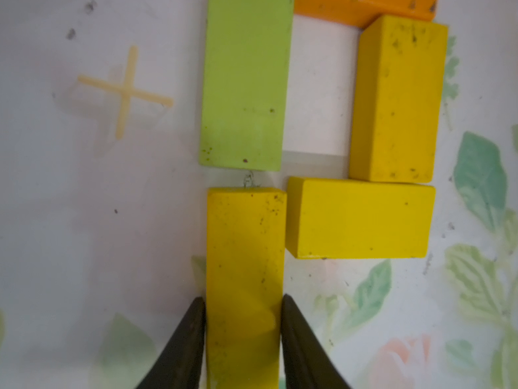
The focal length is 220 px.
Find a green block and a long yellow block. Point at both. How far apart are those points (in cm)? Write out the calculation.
Green block: at (248, 38), depth ≈ 7.6 cm
Long yellow block: at (349, 218), depth ≈ 8.9 cm
Gap in the image plane ≈ 7.2 cm
Depth gap = 8.9 - 7.6 = 1.3 cm
Straight-line distance = sqrt(gap in the image plane^2 + depth gap^2) = sqrt(7.2^2 + 1.3^2) = 7.3 cm
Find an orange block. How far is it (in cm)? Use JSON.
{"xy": [354, 9], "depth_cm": 8.5}
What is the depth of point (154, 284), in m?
0.093
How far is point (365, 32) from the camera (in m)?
0.093
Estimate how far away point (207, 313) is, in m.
0.084
